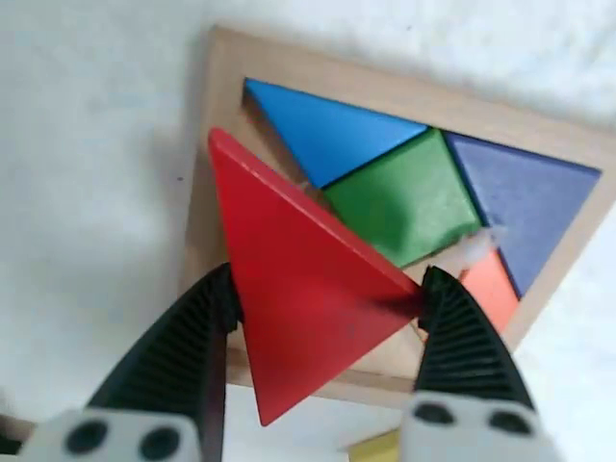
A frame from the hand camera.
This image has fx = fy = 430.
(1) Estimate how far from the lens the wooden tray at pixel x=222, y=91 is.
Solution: Around 11.2 cm.
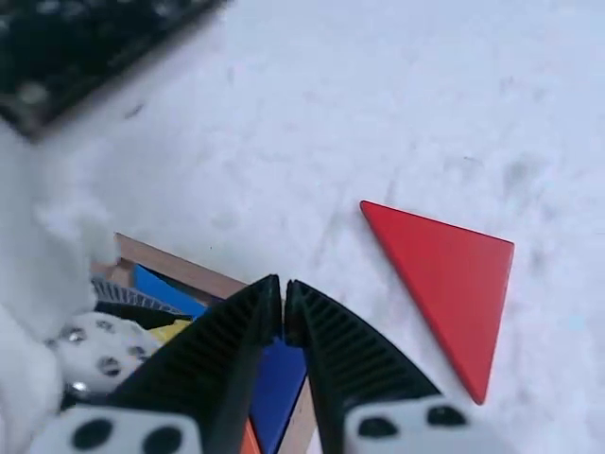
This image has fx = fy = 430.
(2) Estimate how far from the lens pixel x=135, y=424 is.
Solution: Around 7.3 cm.
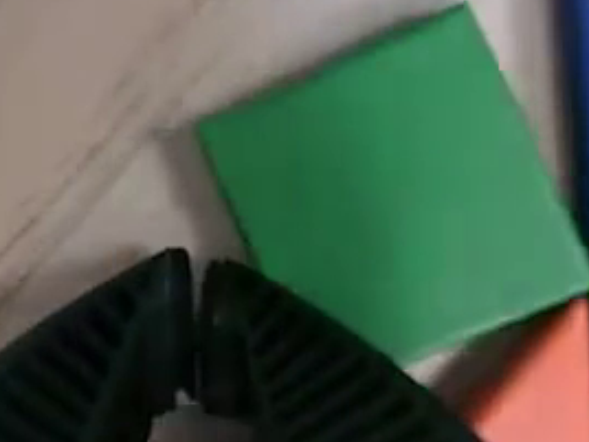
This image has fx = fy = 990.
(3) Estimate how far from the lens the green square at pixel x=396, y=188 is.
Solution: Around 12.3 cm.
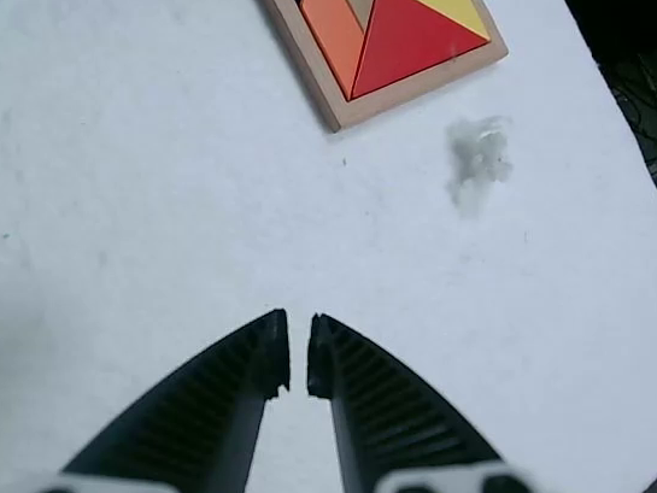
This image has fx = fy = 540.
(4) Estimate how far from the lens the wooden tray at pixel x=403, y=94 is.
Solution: Around 27.8 cm.
